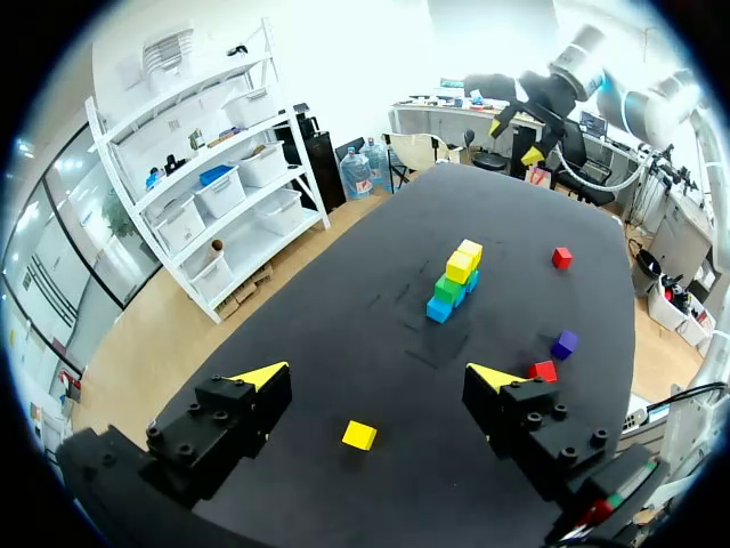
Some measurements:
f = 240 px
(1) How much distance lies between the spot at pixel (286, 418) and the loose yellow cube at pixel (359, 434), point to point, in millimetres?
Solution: Looks like 119mm.
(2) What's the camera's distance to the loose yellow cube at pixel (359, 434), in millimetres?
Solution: Around 241mm.
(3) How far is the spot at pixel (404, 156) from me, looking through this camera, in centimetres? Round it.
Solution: Estimated at 160cm.
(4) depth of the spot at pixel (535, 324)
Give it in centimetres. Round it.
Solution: Its depth is about 32cm.
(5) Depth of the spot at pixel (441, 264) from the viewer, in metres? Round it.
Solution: Looks like 0.44m.
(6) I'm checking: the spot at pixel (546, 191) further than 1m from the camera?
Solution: nope
